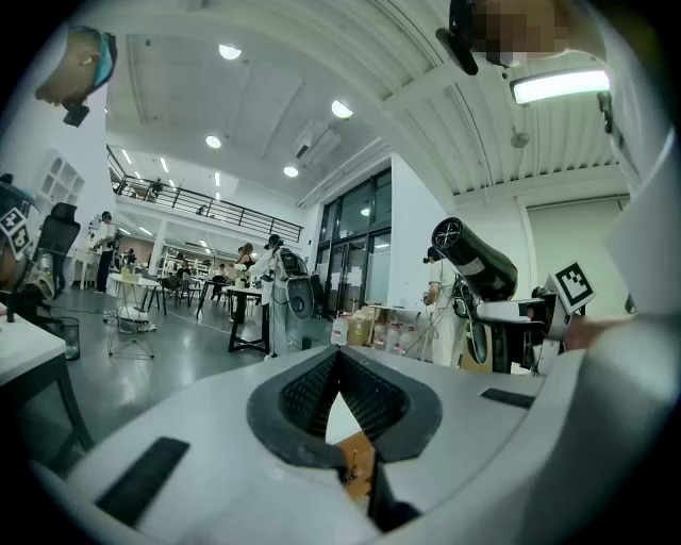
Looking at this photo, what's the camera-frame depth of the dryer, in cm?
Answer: 17
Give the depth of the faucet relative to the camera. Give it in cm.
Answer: no faucet in view
